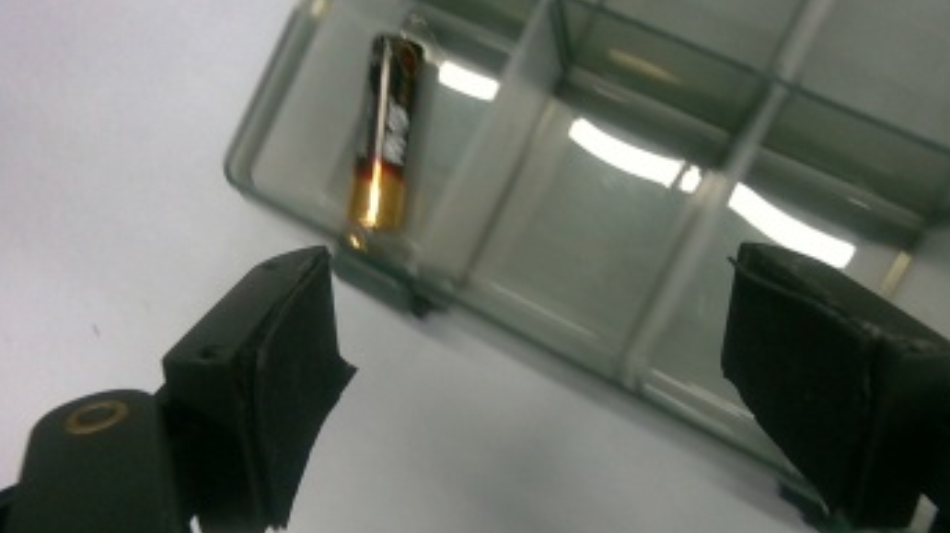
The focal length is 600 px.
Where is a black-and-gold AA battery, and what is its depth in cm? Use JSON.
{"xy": [376, 208], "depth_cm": 15.3}
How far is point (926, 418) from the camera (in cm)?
6.9
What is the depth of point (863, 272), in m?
0.144
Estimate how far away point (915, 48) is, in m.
0.143
